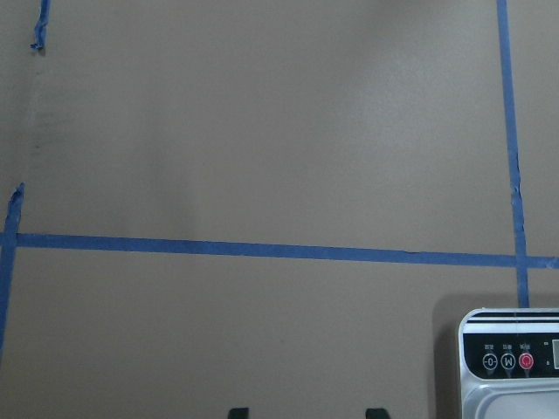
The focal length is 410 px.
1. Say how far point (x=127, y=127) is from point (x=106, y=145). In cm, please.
2.1 cm.
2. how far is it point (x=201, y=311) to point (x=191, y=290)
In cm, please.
1.7 cm.
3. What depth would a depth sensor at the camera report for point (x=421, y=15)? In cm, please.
36.6 cm.
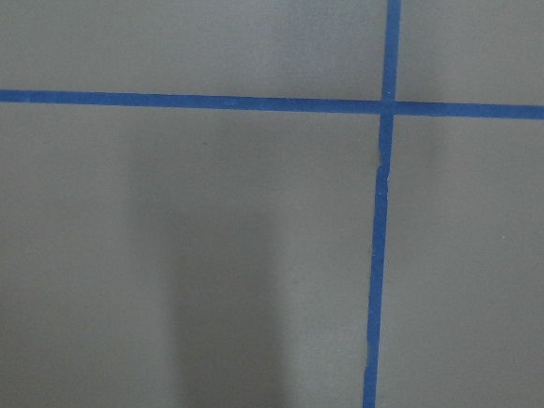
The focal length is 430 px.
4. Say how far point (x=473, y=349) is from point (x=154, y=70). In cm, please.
32.9 cm.
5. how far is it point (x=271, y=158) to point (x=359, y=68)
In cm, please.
9.5 cm.
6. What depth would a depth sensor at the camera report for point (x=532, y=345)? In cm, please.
32.5 cm.
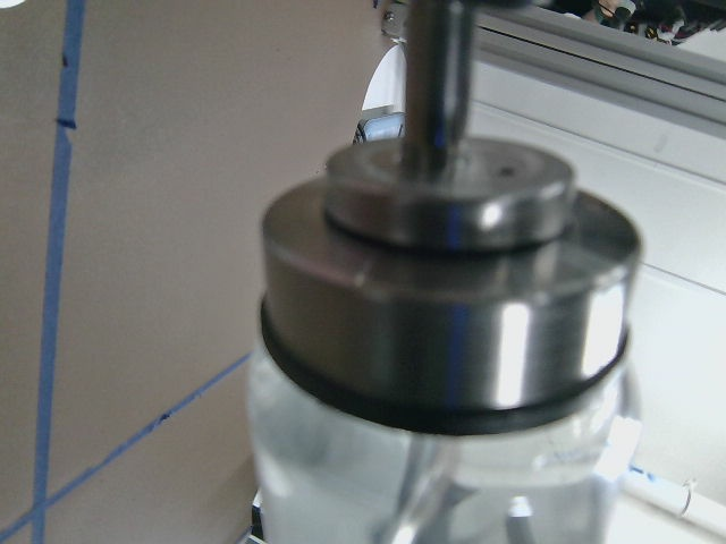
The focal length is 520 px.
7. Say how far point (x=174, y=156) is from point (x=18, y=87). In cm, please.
11.8 cm.
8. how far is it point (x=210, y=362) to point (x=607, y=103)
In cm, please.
45.7 cm.
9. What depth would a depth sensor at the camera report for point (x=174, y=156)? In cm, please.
34.7 cm.
